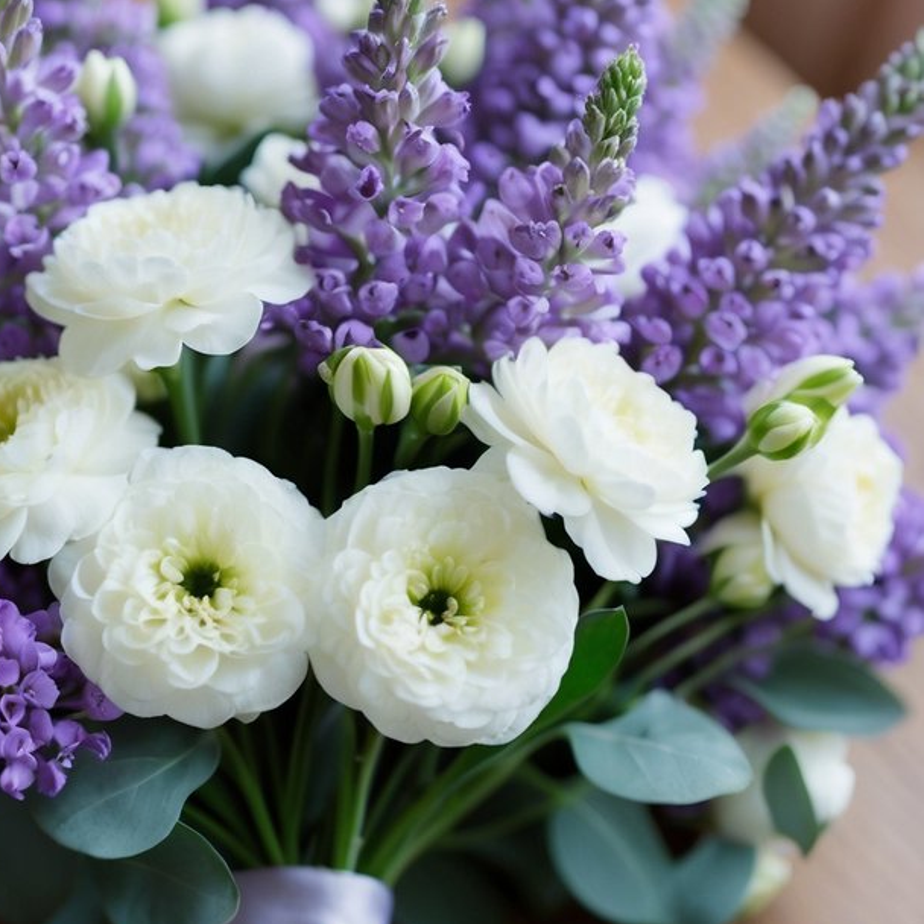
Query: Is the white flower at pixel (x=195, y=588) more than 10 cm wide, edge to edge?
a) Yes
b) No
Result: b
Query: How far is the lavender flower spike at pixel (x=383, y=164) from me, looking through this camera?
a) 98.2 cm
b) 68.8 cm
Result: b
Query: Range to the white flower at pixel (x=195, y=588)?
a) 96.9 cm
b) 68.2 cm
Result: b
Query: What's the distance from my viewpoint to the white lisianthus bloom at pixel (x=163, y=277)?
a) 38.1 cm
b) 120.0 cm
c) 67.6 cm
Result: c
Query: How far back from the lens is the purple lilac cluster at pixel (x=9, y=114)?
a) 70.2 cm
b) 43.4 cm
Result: a
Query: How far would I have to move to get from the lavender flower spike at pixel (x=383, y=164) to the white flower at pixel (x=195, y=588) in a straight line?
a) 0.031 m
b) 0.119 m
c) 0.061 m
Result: b
